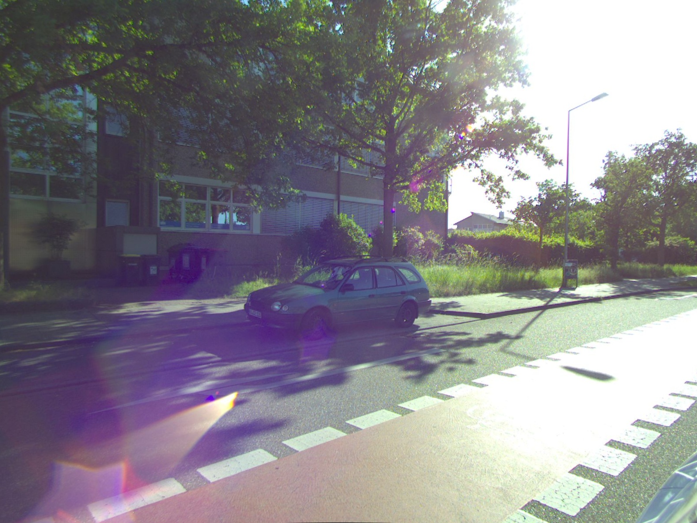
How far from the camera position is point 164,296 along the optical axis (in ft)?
38.1

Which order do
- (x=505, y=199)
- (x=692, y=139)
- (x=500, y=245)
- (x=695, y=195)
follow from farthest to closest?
1. (x=692, y=139)
2. (x=695, y=195)
3. (x=500, y=245)
4. (x=505, y=199)

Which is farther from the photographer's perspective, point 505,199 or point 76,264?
point 505,199

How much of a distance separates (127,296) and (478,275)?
12.2m

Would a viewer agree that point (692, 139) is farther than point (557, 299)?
Yes

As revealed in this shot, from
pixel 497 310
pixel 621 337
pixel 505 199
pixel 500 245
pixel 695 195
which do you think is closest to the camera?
pixel 621 337

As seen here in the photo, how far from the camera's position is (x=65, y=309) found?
888 cm

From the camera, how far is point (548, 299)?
14137 millimetres

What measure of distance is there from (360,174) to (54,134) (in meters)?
21.6

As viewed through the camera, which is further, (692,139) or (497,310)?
(692,139)

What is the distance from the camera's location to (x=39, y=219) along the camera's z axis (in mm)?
15723

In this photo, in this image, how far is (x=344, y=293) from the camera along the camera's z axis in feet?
26.9

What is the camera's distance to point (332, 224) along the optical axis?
18.4m

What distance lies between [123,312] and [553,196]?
21983 millimetres

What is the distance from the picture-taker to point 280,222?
23.0 metres

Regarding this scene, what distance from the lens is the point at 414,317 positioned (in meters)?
9.53

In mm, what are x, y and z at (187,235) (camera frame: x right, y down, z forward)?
(-7345, -1166, 19559)

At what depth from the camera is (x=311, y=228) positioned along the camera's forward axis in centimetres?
2067

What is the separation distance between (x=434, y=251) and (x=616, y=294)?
37.1 ft

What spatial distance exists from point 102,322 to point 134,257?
272 inches

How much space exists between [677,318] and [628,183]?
2344 cm

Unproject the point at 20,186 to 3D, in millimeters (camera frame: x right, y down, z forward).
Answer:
(-13100, -2884, 17025)

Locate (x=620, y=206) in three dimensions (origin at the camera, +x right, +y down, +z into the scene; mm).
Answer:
(19510, -3786, 31261)
